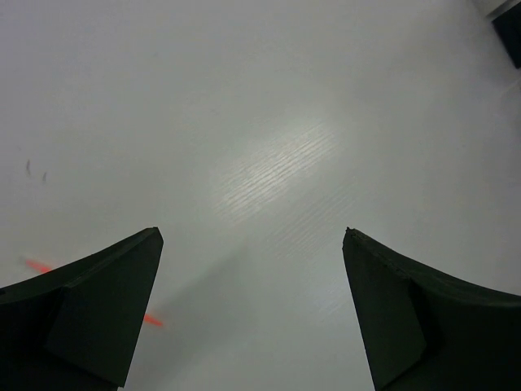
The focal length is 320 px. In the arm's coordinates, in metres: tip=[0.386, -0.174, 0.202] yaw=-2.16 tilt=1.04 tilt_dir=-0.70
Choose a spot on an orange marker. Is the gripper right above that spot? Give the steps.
Orange marker: at (38, 266)
Going straight down, the gripper lands at: (224, 242)
Offset right in the image ≈ -0.172 m
Offset up in the image ≈ -0.021 m
Image right, in the arm's axes = (cos(yaw), sin(yaw)) = (cos(-2.16), sin(-2.16)) = (-0.556, -0.831)
Image up, in the arm's axes = (-sin(yaw), cos(yaw)) = (0.831, -0.556)
Move = offset right × image right + offset up × image up = -0.172 × (-0.556, -0.831) + (-0.021) × (0.831, -0.556) = (0.078, 0.155) m
Target = tip + move = (0.386, -0.174) + (0.078, 0.155) = (0.464, -0.019) m
Distance to move = √(0.078² + 0.155²) = 0.174 m
Lined up (within 0.02 m)? 0.174 ≥ 0.02, so no
